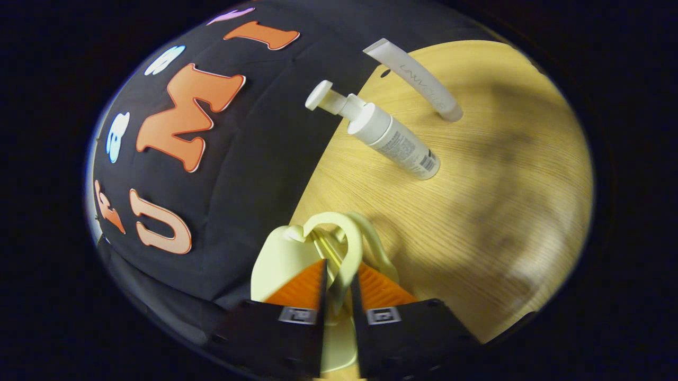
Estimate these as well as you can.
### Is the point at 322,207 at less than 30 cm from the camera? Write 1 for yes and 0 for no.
0

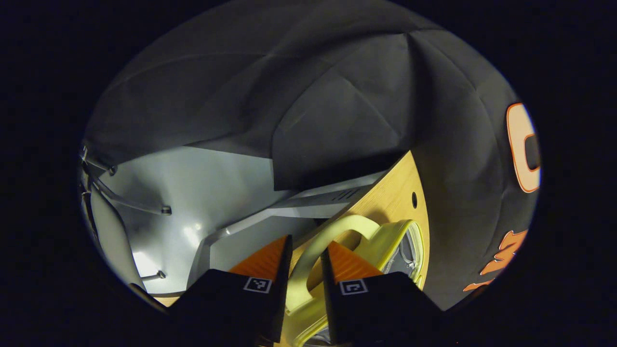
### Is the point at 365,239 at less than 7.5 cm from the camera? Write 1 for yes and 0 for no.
0

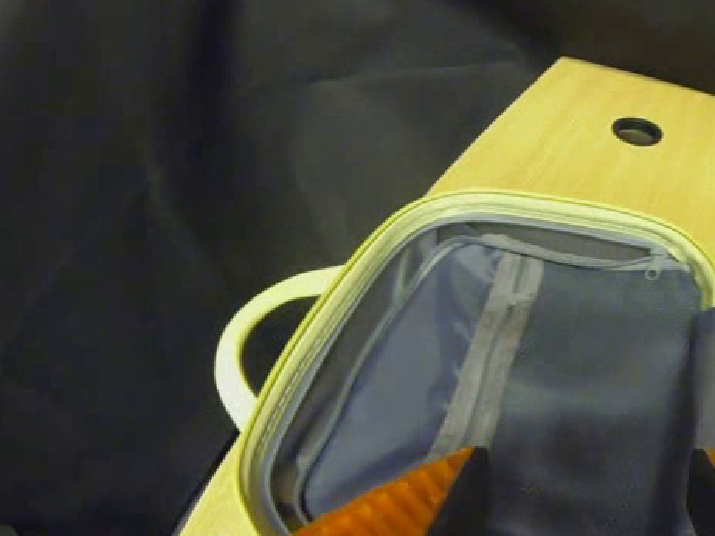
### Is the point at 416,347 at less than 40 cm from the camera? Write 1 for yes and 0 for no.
1

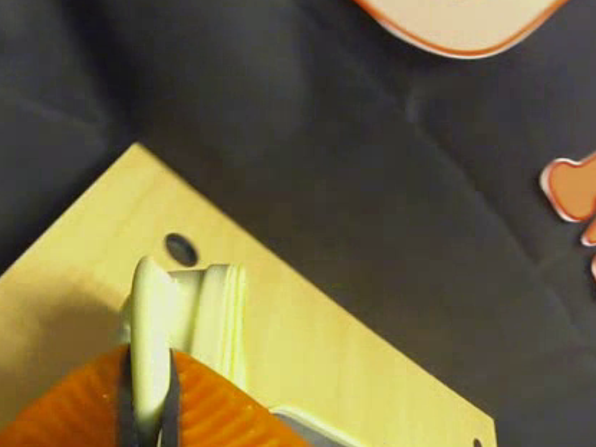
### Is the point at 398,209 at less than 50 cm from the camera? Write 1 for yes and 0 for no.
0

